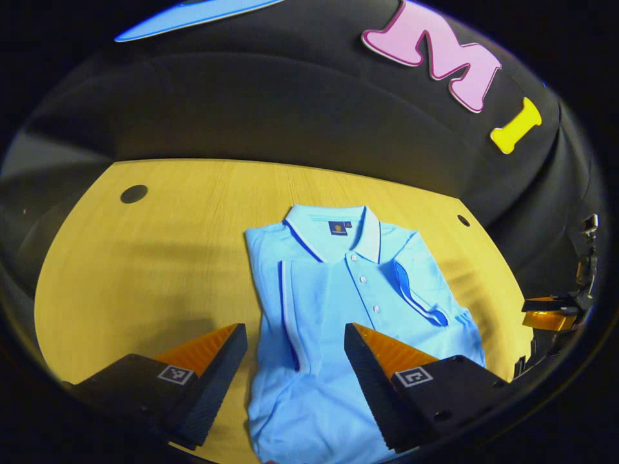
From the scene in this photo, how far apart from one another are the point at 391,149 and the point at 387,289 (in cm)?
34.2

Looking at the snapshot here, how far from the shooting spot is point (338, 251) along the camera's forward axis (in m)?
0.295

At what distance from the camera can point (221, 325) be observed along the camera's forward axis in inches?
7.00

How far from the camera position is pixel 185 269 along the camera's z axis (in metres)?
0.212

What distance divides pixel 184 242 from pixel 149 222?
0.081 metres

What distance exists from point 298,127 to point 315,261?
0.886 ft

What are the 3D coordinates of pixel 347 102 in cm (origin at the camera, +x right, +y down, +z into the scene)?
(6.5, -24.8, 28.2)

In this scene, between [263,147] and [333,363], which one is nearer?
[333,363]

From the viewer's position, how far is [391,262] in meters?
0.304

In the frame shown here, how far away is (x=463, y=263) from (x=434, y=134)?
33.5 centimetres

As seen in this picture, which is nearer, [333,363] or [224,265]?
[333,363]

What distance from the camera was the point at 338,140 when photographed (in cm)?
37.9

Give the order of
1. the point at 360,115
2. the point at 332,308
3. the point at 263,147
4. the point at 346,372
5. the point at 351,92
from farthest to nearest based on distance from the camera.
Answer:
the point at 263,147
the point at 360,115
the point at 351,92
the point at 332,308
the point at 346,372

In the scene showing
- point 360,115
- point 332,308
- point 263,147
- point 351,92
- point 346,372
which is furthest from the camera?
point 263,147

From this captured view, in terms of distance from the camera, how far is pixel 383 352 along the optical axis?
92mm

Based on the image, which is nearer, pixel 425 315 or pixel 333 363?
pixel 333 363

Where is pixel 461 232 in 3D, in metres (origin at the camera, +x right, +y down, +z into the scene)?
(0.427, -0.002, 0.471)

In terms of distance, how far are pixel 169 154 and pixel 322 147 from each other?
13.06 inches

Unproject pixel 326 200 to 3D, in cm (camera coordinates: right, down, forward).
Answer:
(3.2, -6.9, 39.2)

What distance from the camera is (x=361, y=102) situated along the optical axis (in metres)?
0.283

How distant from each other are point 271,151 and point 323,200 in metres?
0.159

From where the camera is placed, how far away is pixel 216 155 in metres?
0.384

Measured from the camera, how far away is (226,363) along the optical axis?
0.085 metres
